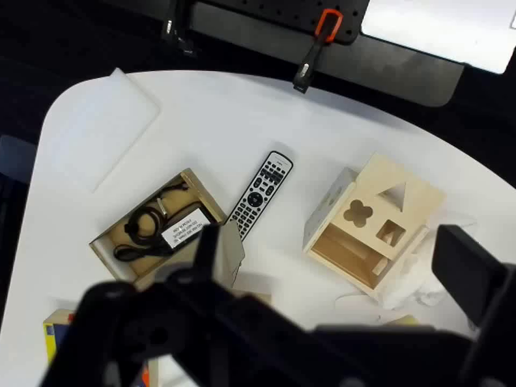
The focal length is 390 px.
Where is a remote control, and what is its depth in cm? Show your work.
Pixel: (260, 192)
Endpoints: (238, 226), (284, 155)
Span in pixels = sqrt((284 - 238)**2 + (226 - 155)**2) = 85 px
True span ~ 16.5 cm
Distance = focal length * true span / span in pixels = 390 * 16.5 / 85 = 75.7 cm
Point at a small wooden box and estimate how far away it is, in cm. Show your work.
Pixel: (365, 227)
Endpoints: (338, 272), (404, 169)
Span in pixels = sqrt((404 - 338)**2 + (272 - 169)**2) = 122 px
True span ~ 19.5 cm
Distance = focal length * true span / span in pixels = 390 * 19.5 / 122 = 62.3 cm
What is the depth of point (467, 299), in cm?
13.6
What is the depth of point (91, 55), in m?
1.603
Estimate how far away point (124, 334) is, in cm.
9.8
